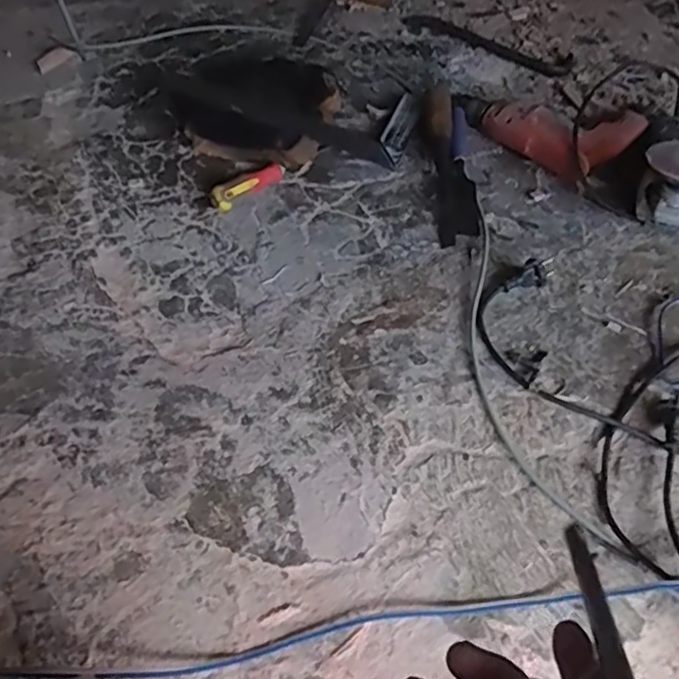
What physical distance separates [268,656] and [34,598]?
19.3 centimetres

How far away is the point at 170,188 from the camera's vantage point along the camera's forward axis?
862 mm

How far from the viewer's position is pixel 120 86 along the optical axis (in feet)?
3.26

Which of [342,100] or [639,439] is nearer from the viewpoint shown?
[639,439]

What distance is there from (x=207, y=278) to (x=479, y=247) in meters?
0.33

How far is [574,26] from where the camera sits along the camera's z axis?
121.3 centimetres

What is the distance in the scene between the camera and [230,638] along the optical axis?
1.699 ft

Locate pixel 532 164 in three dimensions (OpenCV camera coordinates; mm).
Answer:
(276, -250, 941)

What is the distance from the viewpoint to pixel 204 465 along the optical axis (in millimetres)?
605

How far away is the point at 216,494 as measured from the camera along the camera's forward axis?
589 millimetres

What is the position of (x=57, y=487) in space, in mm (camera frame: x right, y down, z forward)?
(-249, 130, 579)

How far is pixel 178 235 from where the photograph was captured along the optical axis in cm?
80.7

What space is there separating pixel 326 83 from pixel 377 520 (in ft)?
2.26

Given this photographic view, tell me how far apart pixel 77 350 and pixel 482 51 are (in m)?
0.86

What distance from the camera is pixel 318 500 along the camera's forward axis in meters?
0.59

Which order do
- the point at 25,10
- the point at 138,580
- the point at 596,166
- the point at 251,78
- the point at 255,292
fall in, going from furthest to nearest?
1. the point at 25,10
2. the point at 251,78
3. the point at 596,166
4. the point at 255,292
5. the point at 138,580

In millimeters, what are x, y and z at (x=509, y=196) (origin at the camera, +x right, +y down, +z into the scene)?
(228, -192, 884)

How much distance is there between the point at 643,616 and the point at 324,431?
316mm

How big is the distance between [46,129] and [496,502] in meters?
0.78

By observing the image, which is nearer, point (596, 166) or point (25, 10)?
point (596, 166)

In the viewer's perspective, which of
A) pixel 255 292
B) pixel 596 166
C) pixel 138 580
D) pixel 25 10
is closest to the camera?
pixel 138 580

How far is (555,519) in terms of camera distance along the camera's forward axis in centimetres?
59.9

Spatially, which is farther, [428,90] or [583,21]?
[583,21]
